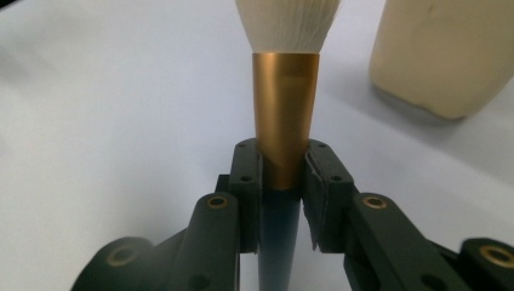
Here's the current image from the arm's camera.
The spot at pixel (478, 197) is 0 millimeters above the table.
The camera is 178 millimeters above the table.
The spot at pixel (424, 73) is 39 millimeters above the table.
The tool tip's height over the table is 77 millimeters.
